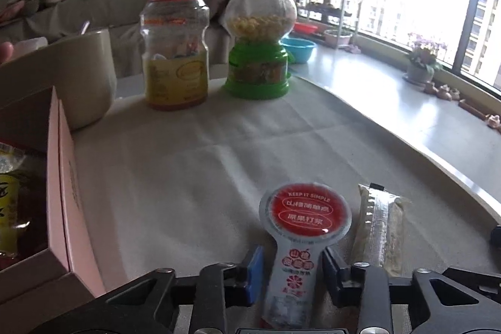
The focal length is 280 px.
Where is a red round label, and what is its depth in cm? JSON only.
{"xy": [307, 210], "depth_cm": 17.6}
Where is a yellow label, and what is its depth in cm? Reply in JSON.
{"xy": [179, 80], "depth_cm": 28.1}
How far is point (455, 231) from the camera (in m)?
0.200
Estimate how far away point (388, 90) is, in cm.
202.4
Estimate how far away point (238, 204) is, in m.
0.201
